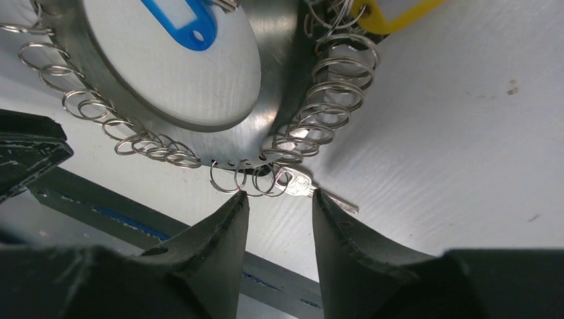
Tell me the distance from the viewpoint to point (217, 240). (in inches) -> 3.2 inches
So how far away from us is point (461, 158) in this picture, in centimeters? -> 12.0 centimeters
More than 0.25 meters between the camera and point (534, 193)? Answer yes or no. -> no
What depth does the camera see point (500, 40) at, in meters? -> 0.087 meters
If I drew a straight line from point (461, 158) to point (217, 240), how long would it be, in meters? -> 0.106 meters
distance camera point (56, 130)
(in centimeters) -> 16.5 centimeters
